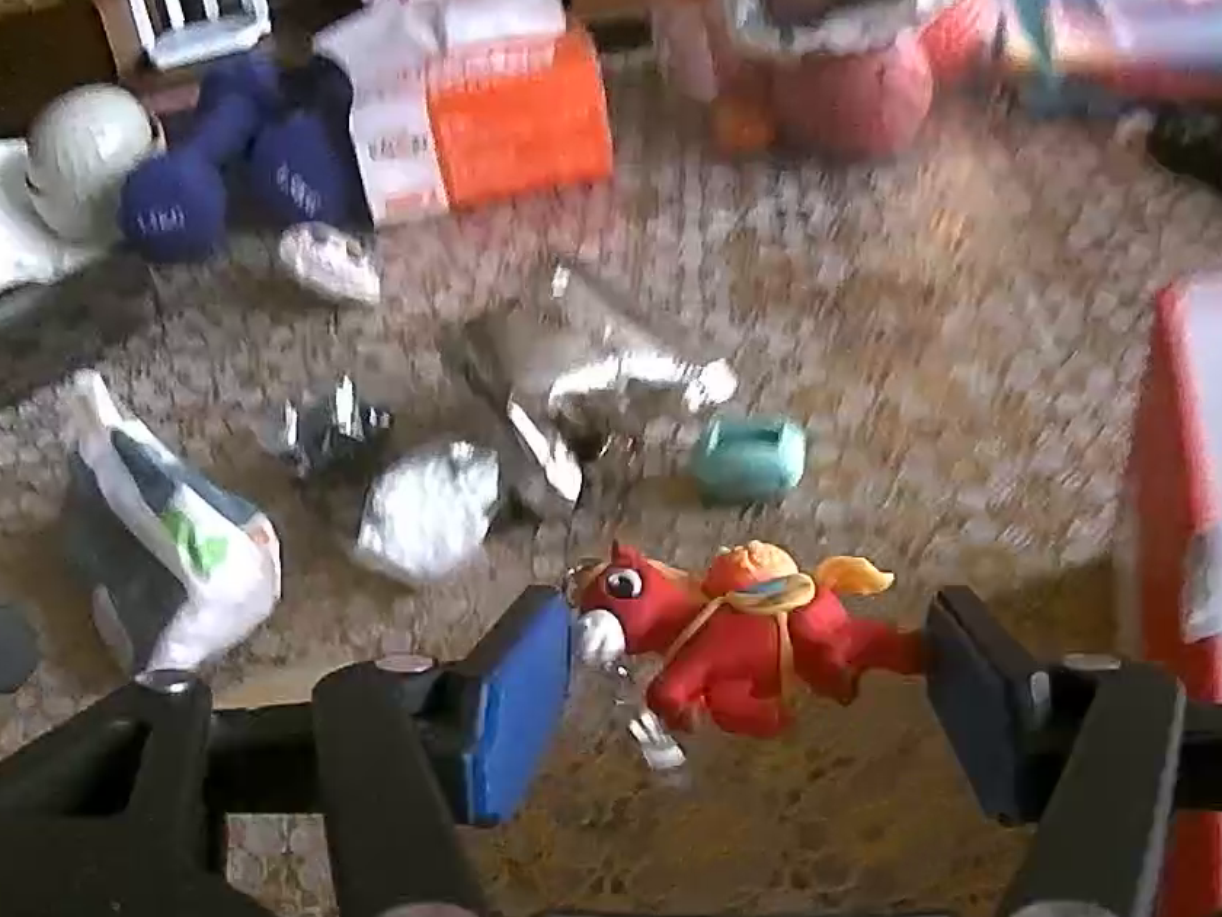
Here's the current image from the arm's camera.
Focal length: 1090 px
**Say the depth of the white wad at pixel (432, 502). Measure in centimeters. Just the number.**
34.6

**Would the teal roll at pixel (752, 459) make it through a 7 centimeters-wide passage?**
yep

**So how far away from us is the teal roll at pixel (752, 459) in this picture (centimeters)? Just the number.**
36.4

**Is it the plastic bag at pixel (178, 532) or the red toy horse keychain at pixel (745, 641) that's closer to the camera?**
red toy horse keychain

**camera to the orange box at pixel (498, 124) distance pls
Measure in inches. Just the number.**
20.5

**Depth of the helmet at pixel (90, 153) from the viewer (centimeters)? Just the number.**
52.4

